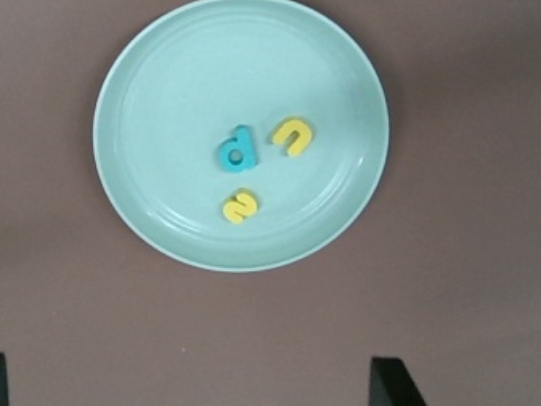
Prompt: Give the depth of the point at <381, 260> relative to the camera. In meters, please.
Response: 0.494 meters from the camera.

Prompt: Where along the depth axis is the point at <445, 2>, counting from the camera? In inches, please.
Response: Somewhere near 16.1 inches.

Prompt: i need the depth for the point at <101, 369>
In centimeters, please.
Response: Looks like 52.1 centimeters.

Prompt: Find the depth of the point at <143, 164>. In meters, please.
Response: The point at <143, 164> sits about 0.434 meters away.

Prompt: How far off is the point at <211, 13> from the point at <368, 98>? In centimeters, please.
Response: Roughly 11.8 centimeters in a straight line.

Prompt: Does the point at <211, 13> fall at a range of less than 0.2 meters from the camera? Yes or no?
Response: No.

